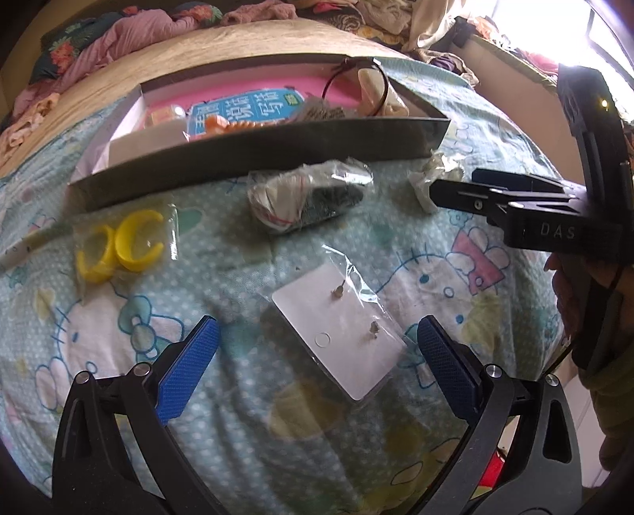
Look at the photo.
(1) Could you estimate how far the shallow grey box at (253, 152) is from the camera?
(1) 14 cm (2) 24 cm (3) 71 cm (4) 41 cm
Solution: (1) 14 cm
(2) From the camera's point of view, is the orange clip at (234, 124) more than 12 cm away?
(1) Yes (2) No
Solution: (1) Yes
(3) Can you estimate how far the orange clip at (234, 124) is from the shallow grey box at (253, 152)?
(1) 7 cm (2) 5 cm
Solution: (2) 5 cm
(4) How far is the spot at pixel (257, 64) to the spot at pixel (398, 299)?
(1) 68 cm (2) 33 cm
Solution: (2) 33 cm
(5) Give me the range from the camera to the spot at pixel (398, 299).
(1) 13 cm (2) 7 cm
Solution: (1) 13 cm
